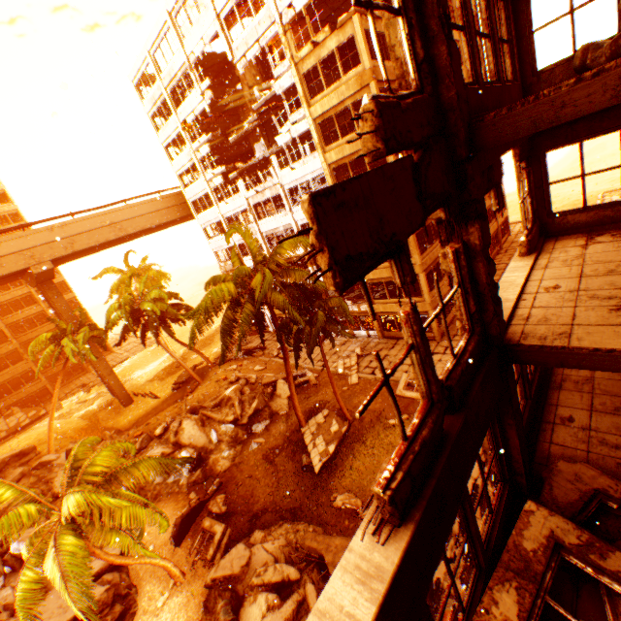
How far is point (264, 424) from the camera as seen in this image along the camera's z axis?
2123 centimetres

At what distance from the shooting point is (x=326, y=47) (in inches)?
734

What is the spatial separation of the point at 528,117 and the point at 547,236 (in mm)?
5476

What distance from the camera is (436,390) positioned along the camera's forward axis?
3.33m

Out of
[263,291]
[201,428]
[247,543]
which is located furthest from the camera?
[201,428]

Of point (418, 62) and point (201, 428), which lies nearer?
point (418, 62)

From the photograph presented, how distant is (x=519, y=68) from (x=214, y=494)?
20.9 meters

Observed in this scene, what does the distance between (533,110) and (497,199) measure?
2.28m

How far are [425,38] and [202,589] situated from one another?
60.7 feet

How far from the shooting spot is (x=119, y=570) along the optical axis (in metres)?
14.5

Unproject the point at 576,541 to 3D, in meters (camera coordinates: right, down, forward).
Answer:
(3.59, 3.12, 4.19)

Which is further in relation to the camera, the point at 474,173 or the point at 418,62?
the point at 474,173

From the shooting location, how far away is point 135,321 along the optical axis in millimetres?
31016

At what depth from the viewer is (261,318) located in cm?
1491

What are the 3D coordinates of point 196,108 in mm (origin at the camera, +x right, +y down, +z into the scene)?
(-10230, -18152, 27859)

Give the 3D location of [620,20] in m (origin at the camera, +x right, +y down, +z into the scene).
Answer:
(5.48, -5.12, 5.48)

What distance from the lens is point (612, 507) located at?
15.6 ft

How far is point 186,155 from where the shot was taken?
3178 centimetres

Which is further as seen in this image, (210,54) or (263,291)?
(210,54)

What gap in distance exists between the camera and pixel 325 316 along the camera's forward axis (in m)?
15.6

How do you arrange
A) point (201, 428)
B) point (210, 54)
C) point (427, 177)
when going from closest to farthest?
point (427, 177)
point (201, 428)
point (210, 54)

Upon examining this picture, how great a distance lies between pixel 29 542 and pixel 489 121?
15.0 metres

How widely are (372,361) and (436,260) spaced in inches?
360
